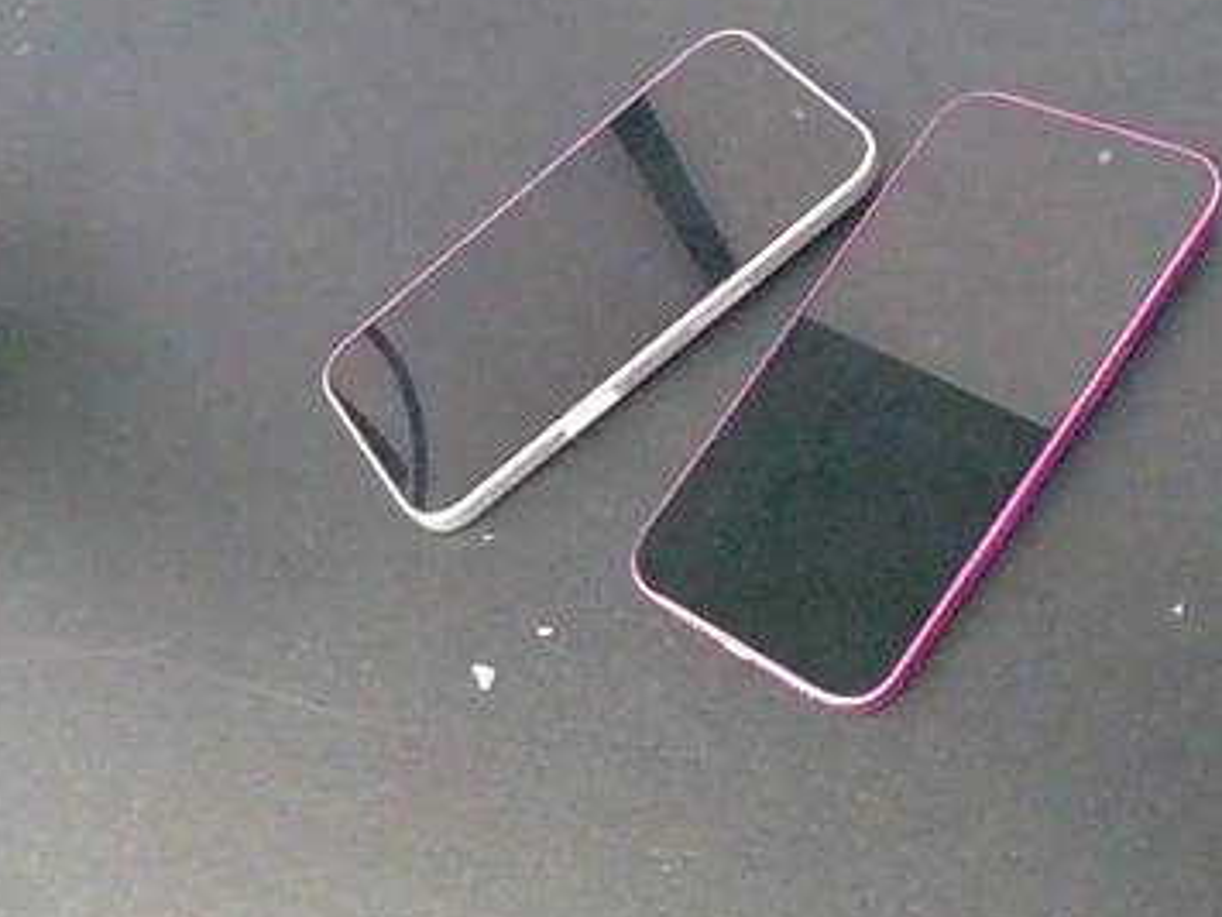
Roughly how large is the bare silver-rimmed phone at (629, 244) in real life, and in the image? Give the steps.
Physical span ≈ 14.9 cm
Edges: (368, 463), (819, 87)
Span in pixels = √((819 − 368)² + (463 − 87)²) = 587 px
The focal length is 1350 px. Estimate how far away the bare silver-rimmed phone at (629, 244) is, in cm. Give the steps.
Distance = focal length × physical span ÷ span in pixels = 1350 × 14.9 ÷ 587 = 34.3 cm
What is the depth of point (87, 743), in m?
0.36
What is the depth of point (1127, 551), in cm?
27.6
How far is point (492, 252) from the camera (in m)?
0.36
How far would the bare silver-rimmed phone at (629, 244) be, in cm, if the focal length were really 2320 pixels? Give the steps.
Distance = focal length × physical span ÷ span in pixels = 2320 × 14.9 ÷ 587 = 58.9 cm
